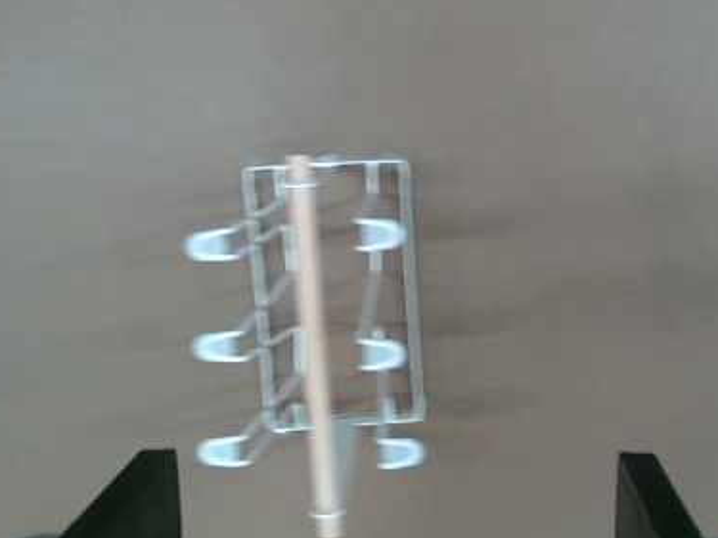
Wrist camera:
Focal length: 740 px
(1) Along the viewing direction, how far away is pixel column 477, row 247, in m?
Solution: 0.634
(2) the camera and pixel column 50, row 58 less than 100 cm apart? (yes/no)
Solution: yes
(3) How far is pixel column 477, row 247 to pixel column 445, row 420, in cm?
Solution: 15.7
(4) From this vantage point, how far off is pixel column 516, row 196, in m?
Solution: 0.623
